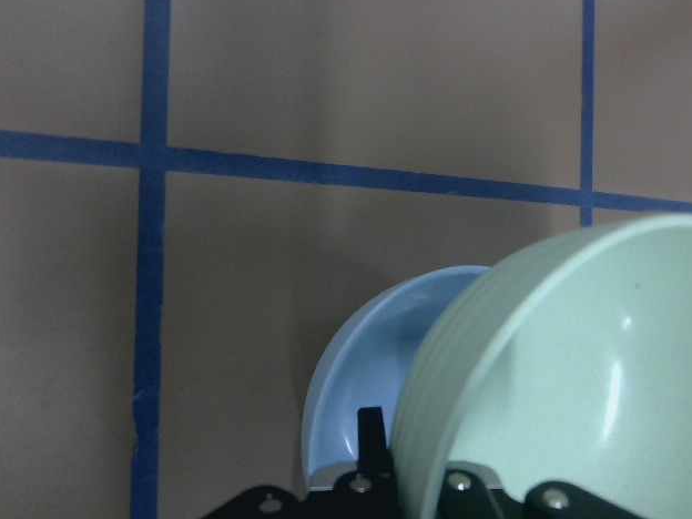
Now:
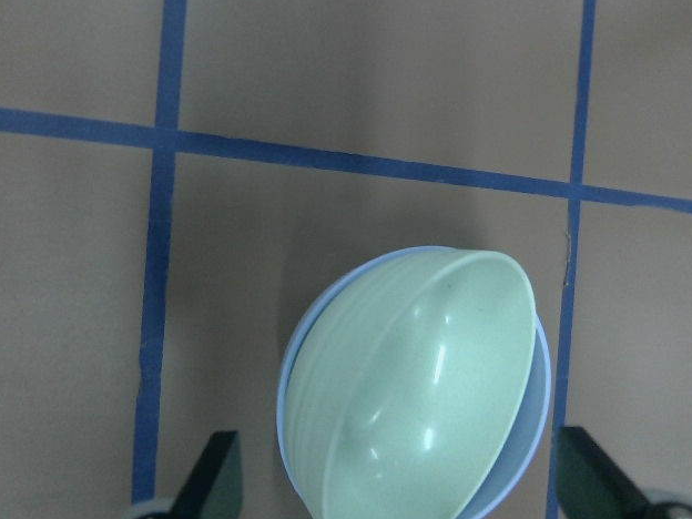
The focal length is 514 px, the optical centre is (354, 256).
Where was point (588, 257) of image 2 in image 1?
hidden
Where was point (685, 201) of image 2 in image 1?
[690, 203]
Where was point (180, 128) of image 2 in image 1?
[169, 144]
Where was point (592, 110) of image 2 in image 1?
[598, 113]
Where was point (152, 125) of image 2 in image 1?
[137, 142]
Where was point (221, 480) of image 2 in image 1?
on the gripper
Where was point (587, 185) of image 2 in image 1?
[597, 192]
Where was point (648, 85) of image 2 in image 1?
[648, 87]
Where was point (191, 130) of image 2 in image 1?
[181, 146]
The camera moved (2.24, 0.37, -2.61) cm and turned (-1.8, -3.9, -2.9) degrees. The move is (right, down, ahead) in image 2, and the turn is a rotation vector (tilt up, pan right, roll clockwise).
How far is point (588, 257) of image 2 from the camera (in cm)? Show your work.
Match in image 1: hidden, so can't triangulate
Estimated depth ≈ 32.8 cm
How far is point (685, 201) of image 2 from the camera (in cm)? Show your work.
Match in image 1: (690, 203)
Lens distortion: small
Without the rotation = (690, 203) rotated by (1.8, 3.9, 2.9) degrees = (746, 203)
Disparity in x = 746 − 685 = 61 px
Pixels from centre = 746 − 354 = 392 px
Depth = (focal length × move right − pixels from centre × move ahead) ÷ disparity = (514 × 2.24 − 392 × (-2.61)) ÷ 61 = (1151.36 − (-1023.12)) ÷ 61 = 2174.48 ÷ 61 = 35.6 cm
